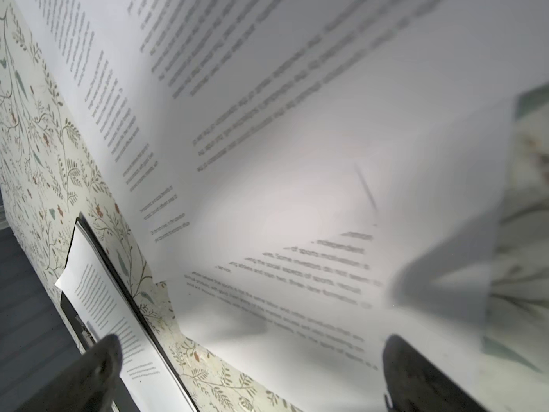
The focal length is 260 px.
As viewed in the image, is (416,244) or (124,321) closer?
(416,244)

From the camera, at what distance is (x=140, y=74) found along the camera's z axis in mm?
152

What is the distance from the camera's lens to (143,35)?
13.9 centimetres

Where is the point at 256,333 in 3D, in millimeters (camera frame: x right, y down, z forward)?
(-13, 79, 176)

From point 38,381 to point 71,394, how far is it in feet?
2.878

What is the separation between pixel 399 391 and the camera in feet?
0.304

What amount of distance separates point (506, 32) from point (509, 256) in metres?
0.058

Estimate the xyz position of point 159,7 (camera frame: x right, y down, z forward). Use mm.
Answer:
(-58, -94, 126)

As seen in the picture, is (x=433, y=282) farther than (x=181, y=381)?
No

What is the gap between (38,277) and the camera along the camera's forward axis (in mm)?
713

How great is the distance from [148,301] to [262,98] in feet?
0.800

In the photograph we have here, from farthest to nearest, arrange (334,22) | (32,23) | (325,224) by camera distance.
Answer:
(32,23)
(325,224)
(334,22)

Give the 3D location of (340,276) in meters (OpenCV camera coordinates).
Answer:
(0.029, 0.030, 0.123)

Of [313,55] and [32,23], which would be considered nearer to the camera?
[313,55]

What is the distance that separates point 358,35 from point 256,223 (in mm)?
89

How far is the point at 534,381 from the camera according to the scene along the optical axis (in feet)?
0.310

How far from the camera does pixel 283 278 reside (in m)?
0.144

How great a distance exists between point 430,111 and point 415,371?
0.074 meters

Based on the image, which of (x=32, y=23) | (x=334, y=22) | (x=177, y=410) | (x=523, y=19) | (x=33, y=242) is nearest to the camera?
(x=523, y=19)

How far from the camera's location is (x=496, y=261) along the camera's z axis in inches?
3.46

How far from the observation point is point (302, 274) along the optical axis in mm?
135

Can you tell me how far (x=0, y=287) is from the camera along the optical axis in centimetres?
65.4

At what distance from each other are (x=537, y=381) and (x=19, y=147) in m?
0.554
